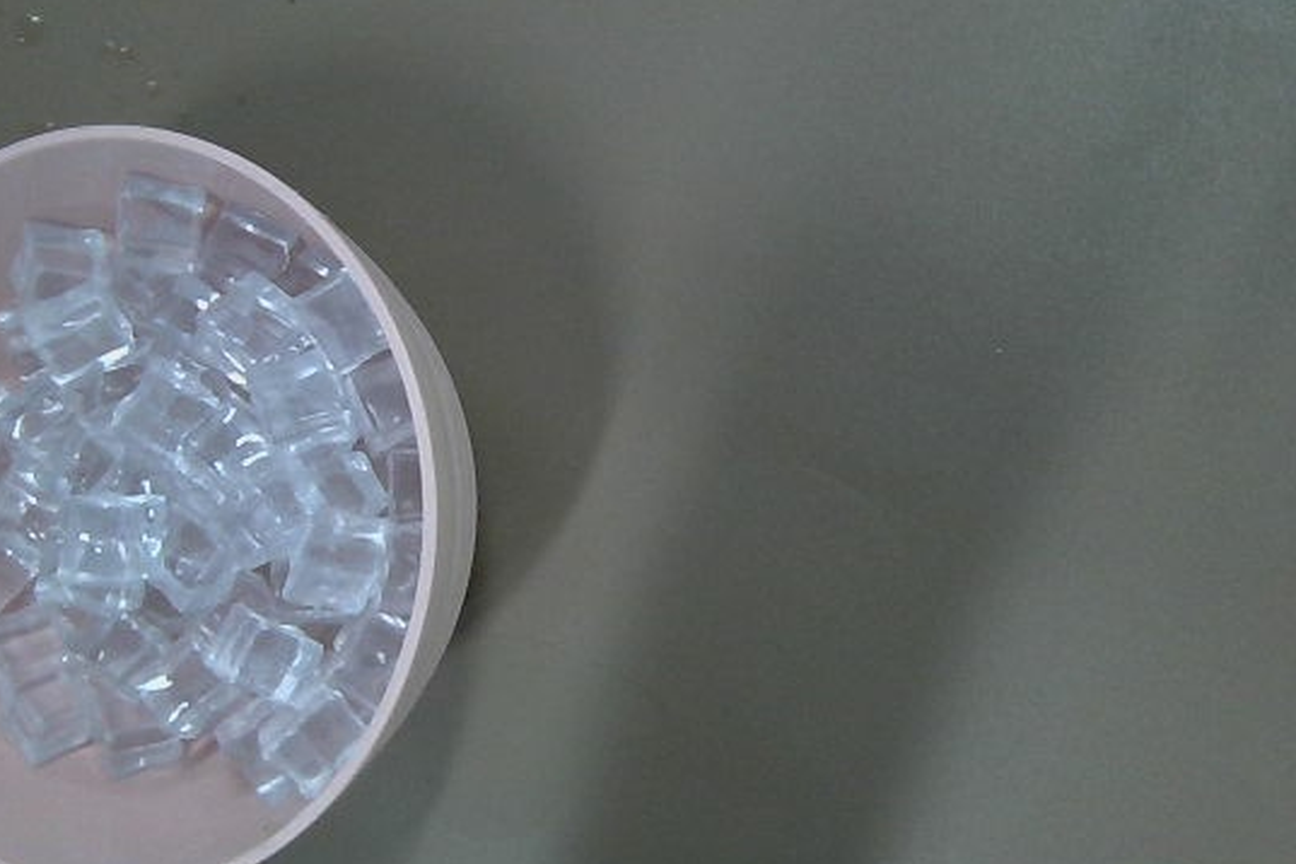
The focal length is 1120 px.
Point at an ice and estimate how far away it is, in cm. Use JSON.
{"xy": [339, 317], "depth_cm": 28.8}
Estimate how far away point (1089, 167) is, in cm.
31.1
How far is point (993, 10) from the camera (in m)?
0.318
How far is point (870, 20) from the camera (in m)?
0.328
